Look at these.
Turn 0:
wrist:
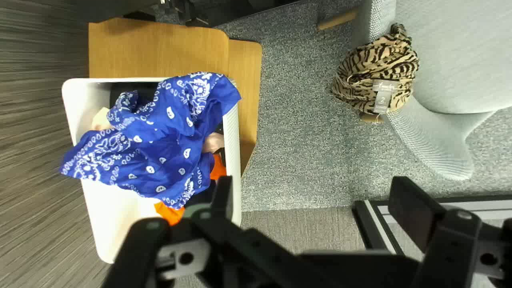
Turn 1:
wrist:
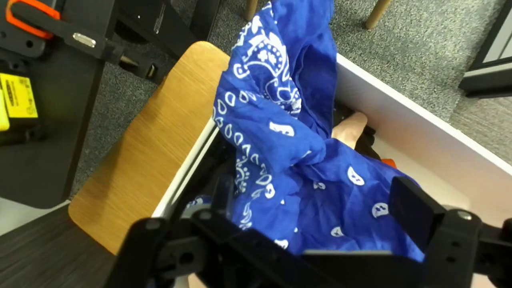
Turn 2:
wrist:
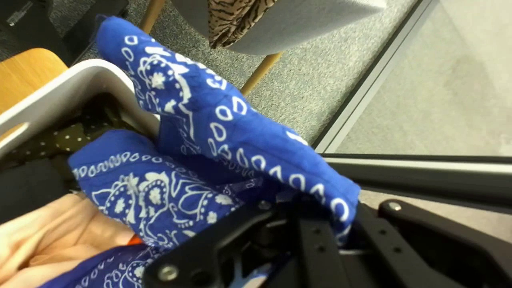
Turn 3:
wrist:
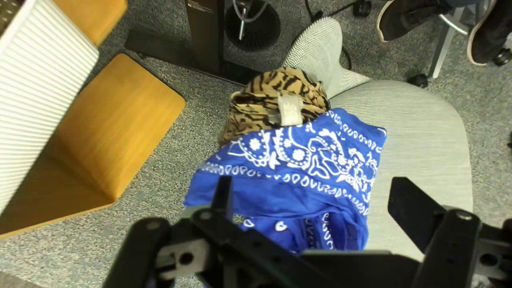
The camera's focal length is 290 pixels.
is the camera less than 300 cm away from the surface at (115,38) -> yes
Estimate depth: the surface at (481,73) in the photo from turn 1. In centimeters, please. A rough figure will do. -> 99 cm
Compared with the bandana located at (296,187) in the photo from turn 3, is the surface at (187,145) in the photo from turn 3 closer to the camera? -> no
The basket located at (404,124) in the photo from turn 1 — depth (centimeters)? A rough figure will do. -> 29 cm
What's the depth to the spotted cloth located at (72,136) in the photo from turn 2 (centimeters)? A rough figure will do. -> 34 cm
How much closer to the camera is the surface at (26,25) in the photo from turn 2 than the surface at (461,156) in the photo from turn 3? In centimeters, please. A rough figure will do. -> 10 cm
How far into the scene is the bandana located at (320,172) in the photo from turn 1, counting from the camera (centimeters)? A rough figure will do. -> 26 cm
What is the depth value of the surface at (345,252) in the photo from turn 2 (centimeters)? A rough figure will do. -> 10 cm
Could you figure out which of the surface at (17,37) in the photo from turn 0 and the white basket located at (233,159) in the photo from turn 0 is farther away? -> the surface at (17,37) in the photo from turn 0
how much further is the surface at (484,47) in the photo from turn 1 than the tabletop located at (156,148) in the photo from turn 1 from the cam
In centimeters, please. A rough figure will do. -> 64 cm
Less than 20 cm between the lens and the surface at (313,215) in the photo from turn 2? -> yes
